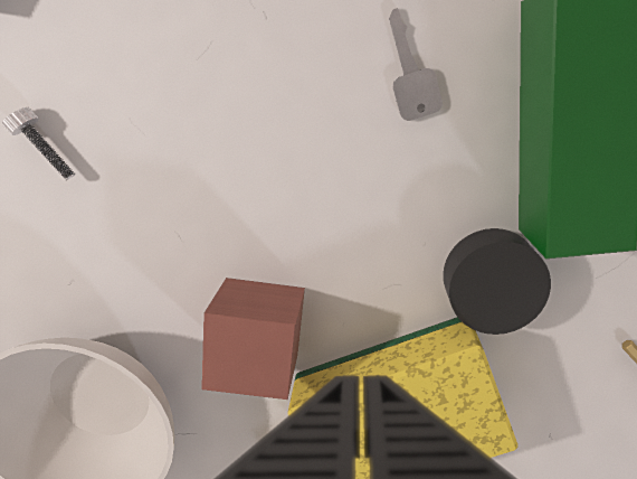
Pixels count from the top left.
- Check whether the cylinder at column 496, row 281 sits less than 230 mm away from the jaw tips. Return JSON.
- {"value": true}
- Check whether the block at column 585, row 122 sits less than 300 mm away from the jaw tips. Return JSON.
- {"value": true}
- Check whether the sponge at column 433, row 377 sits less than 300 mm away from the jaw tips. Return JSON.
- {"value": true}
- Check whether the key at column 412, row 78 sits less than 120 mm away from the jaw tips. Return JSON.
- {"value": false}
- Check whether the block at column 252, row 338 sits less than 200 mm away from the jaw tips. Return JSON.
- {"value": true}
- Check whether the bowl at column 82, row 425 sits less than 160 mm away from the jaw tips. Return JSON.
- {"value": false}
